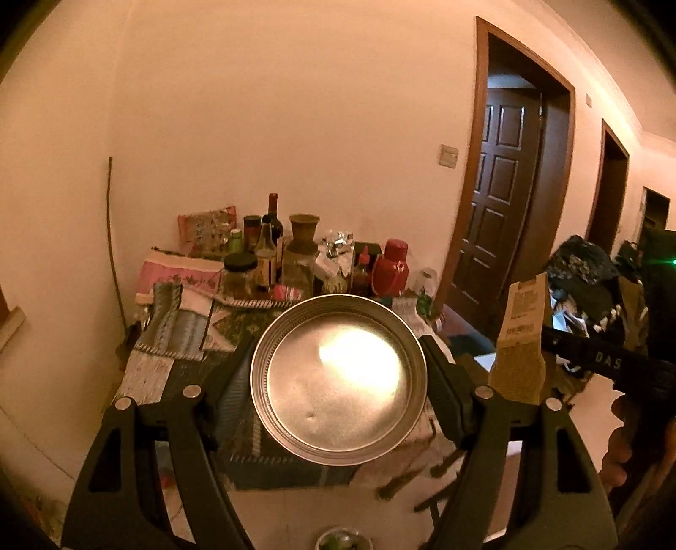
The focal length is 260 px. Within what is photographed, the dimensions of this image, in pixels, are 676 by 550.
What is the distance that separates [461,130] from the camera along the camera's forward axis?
865mm

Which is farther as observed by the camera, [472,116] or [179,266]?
[472,116]

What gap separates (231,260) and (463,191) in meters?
0.939

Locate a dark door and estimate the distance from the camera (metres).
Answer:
[499,203], 1.541 metres

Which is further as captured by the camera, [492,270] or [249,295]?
[492,270]

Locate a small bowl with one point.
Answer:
(342, 540)

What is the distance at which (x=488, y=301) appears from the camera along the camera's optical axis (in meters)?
1.724

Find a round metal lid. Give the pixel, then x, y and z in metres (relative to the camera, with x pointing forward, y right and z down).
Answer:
(338, 381), at (0.104, 0.000, 0.046)

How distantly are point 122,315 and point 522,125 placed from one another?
2.512m

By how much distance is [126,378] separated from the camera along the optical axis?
36.3 cm

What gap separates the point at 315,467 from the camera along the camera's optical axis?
0.352 m

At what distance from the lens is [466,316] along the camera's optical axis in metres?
1.922

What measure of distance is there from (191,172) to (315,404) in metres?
0.925

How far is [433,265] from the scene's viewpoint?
3.679ft

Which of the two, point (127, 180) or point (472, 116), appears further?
point (472, 116)

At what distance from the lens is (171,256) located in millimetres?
645

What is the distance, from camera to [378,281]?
726 mm

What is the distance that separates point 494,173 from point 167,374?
2.052m

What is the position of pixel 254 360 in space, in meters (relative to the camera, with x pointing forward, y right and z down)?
(0.096, -0.033, 0.035)

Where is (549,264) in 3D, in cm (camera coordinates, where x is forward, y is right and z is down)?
(122.3, 131.0, -4.8)
